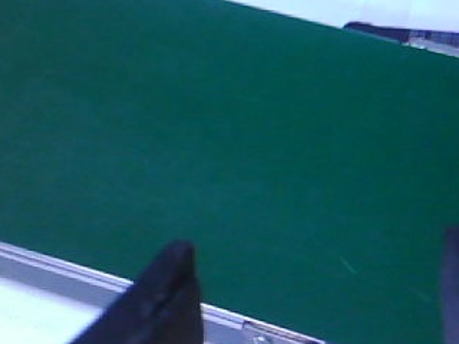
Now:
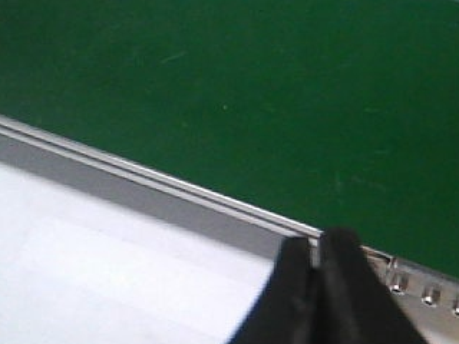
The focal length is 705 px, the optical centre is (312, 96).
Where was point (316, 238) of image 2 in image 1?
[239, 324]
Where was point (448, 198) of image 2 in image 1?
[383, 270]
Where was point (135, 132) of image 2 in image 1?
[32, 215]
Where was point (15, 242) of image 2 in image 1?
out of view
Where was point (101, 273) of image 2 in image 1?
out of view
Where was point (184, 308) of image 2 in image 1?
out of view
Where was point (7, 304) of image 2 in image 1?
out of view
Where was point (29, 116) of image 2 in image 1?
out of view
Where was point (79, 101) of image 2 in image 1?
out of view
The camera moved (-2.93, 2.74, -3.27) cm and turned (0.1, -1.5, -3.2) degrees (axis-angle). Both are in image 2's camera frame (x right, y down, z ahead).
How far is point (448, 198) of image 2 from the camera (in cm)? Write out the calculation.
Same point in image 1: (383, 270)
Lens distortion: small
Without the rotation = (383, 270) rotated by (-0.1, 1.5, 3.2) degrees = (392, 276)
Parallax in y = 276 − 198 = 78 px
Pixels from centre = 276 − 96 = 180 px
Depth = (focal length × move down − pixels from centre × move ahead) / parallax = (705 × 2.74 − 180 × (-3.27)) / 78 = (1931.7 − (-588.6)) / 78 = 2520.3 / 78 = 32.3 cm
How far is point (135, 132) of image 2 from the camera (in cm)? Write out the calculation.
Same point in image 1: (32, 215)
Lens distortion: small
Without the rotation = (32, 215) rotated by (-0.1, 1.5, 3.2) degrees = (47, 200)
Parallax in x = 47 − 135 = -88 px
Pixels from centre = 47 − 312 = -265 px
Depth = (focal length × move right − pixels from centre × move ahead) / parallax = (705 × (-2.93) − (-265) × (-3.27)) / (-88) = (-2065.65 − 866.55) / (-88) = -2932.2 / (-88) = 33.3 cm
